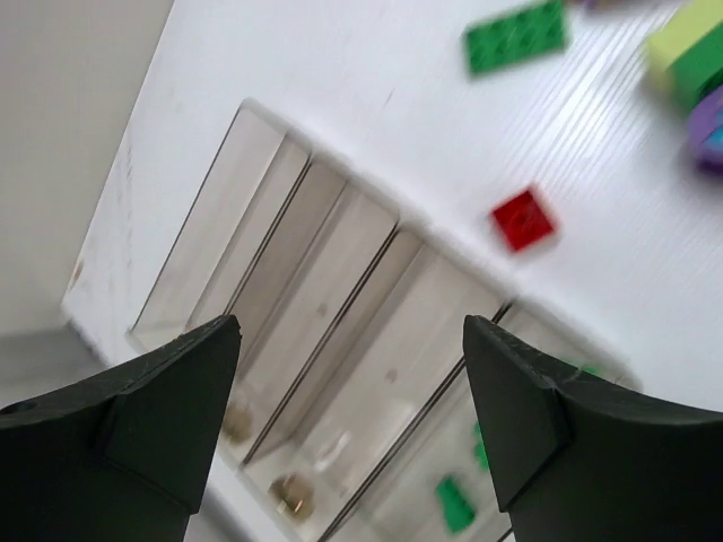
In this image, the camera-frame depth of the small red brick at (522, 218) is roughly 10.8 inches.
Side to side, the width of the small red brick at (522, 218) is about 1.2 inches.
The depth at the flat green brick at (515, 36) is 11.2 inches.
